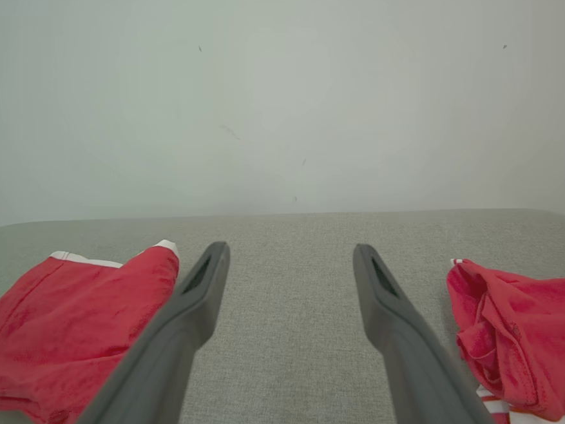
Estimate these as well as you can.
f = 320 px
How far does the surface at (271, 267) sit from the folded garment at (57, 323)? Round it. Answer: 21 cm
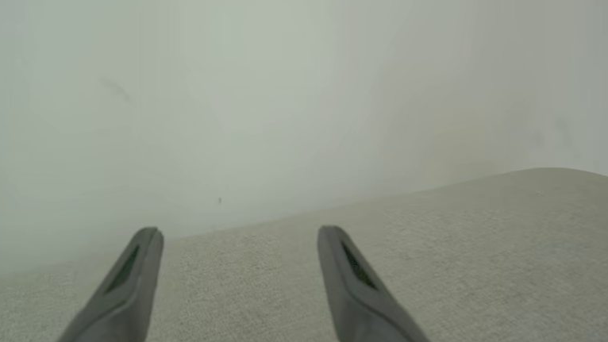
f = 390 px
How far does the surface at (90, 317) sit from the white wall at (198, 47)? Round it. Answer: 49 cm
